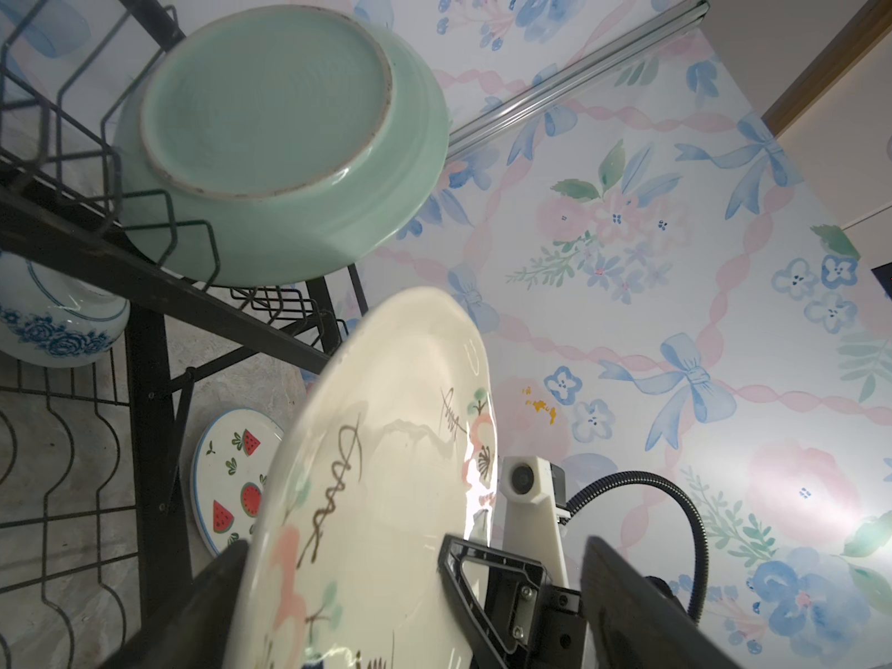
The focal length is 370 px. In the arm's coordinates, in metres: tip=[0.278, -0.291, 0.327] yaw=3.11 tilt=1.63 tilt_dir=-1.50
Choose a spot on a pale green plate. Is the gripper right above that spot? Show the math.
Pale green plate: pixel (284, 124)
Spot straight below the gripper: left of the picture
Offset right in the picture ≈ -0.132 m, ignoring height (the point only appears right of the landing spot because of the viewpoint)
Offset up in the picture ≈ 0.149 m
Picture right, in the arm's axes = (cos(yaw), sin(yaw)) = (cos(3.11), sin(3.11)) = (-1.000, 0.032)
Picture up, in the arm's axes = (-sin(yaw), cos(yaw)) = (-0.032, -1.000)
Move = offset right · picture right + offset up · picture up = -0.132 · (-1.000, 0.032) + 0.149 · (-0.032, -1.000) = (0.127, -0.153) m
Target = tip + move = (0.278, -0.291) + (0.127, -0.153) = (0.405, -0.444) m
Length of the move = √(0.127² + (-0.153)²) = 0.199 m
Lined up (within 0.02 m)? 0.199 ≥ 0.02, so no
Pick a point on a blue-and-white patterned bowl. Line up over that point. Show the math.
Blue-and-white patterned bowl: pixel (49, 319)
Spot straight below the gripper: left of the picture
Offset right in the picture ≈ -0.126 m, ignoring height (the point only appears right of the landing spot because of the viewpoint)
Offset up in the picture ≈ 0.203 m
Picture right, in the arm's axes = (cos(yaw), sin(yaw)) = (cos(3.11), sin(3.11)) = (-1.000, 0.032)
Picture up, in the arm's axes = (-sin(yaw), cos(yaw)) = (-0.032, -1.000)
Move = offset right · picture right + offset up · picture up = -0.126 · (-1.000, 0.032) + 0.203 · (-0.032, -1.000) = (0.120, -0.207) m
Target = tip + move = (0.278, -0.291) + (0.120, -0.207) = (0.398, -0.498) m
Length of the move = √(0.120² + (-0.207)²) = 0.239 m
Lined up before the move (within 0.02 m)? 0.239 ≥ 0.02, so no
